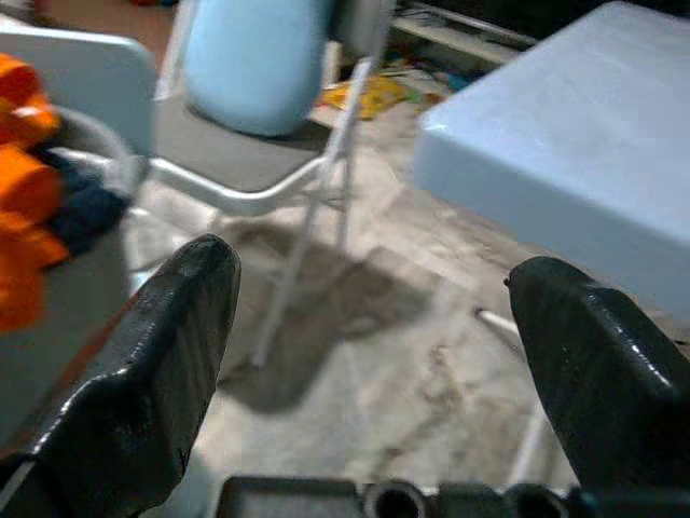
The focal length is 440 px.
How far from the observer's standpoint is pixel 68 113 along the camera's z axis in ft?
1.513

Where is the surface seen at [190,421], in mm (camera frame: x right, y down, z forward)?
(-26, 28, 75)

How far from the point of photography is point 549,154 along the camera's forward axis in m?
0.237

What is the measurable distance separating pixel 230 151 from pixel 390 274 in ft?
1.925

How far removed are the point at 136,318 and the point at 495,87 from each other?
0.292 m

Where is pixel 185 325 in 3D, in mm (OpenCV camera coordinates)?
(-25, 11, 69)

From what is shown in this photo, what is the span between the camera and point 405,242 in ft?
4.340

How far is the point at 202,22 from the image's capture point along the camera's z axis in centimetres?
83.8

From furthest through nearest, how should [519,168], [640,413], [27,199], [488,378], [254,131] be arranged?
1. [488,378]
2. [254,131]
3. [27,199]
4. [519,168]
5. [640,413]

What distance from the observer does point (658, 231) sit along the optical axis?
8.24 inches

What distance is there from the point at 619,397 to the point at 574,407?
1.2 cm

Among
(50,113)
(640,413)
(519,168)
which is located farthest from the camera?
(50,113)

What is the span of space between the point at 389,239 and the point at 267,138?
1.902 feet

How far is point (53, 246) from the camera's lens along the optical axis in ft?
0.937

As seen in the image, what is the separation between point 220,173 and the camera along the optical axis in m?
0.737

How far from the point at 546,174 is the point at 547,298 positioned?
158 mm

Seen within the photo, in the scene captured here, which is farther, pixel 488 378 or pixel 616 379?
pixel 488 378

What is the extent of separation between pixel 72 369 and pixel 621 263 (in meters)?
0.244

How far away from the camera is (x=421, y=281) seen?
1.215 m

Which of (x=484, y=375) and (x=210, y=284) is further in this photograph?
(x=484, y=375)

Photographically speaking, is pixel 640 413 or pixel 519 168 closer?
pixel 640 413

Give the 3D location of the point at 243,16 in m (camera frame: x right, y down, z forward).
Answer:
(-0.186, -0.435, 0.805)

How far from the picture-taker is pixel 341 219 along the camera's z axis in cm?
110.7
